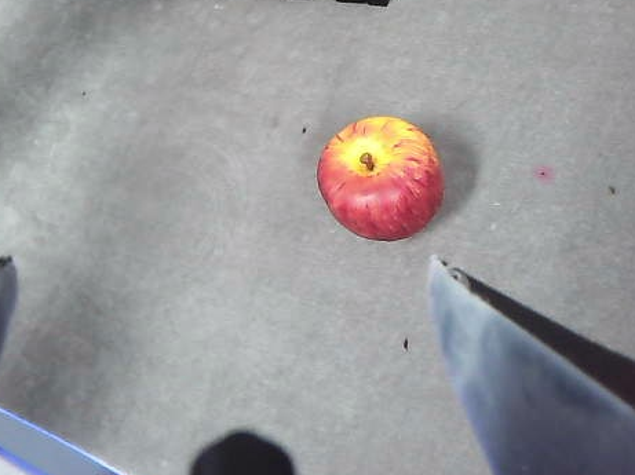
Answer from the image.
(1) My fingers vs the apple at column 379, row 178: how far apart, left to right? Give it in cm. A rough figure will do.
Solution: Right by 8 centimeters
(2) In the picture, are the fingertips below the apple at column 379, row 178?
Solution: Yes
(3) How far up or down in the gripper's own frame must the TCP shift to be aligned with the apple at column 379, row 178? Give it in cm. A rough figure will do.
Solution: Down by 7 centimeters
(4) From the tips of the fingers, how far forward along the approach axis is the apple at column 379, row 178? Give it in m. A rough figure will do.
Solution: 0.21 meters
